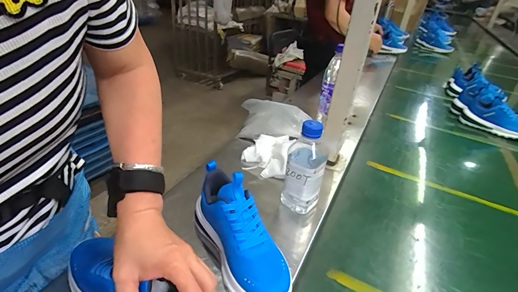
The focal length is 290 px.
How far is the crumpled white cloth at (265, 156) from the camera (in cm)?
64.4
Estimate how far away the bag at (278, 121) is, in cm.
70.0
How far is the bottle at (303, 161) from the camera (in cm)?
50.2
